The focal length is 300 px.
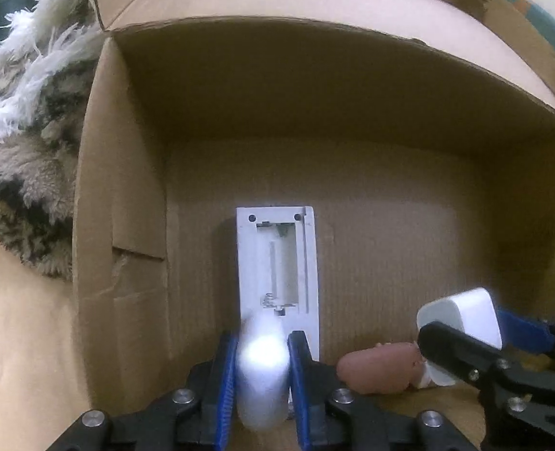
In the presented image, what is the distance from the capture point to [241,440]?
0.118 metres

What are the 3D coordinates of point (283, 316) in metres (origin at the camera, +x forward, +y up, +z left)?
(0.157, -0.049, -0.003)

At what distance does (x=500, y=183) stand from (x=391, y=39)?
7.51 inches

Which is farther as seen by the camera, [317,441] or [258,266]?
[258,266]

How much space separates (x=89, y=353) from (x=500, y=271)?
281mm

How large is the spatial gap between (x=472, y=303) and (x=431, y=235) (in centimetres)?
8.3

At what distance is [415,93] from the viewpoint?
0.442 feet

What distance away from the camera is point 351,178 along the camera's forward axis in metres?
0.194

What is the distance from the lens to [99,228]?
8.7 cm

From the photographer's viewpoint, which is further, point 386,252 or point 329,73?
point 386,252

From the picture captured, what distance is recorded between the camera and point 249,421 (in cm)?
9.6

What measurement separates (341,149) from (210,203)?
0.094 meters

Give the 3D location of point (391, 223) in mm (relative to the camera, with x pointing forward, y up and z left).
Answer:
(193, 3, -78)

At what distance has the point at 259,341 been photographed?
10.2cm

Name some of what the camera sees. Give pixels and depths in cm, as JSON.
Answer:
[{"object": "remote", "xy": [277, 271], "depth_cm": 16.2}, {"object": "cardboard box", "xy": [120, 203], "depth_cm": 10.6}]

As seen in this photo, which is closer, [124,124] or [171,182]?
[124,124]

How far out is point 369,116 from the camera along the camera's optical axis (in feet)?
0.534

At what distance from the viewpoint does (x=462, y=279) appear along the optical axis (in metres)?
0.194
